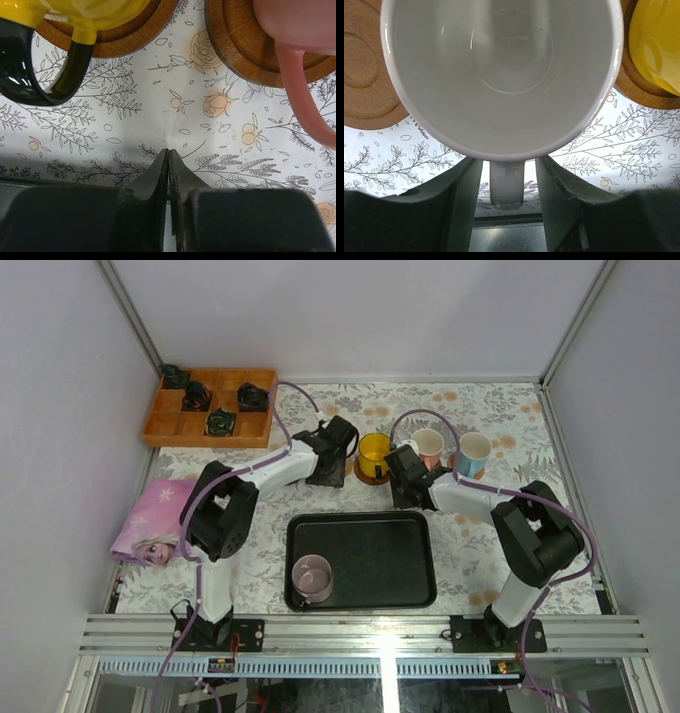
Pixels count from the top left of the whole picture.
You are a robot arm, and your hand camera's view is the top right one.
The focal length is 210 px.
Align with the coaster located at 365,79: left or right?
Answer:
left
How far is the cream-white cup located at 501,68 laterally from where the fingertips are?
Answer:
3 millimeters left
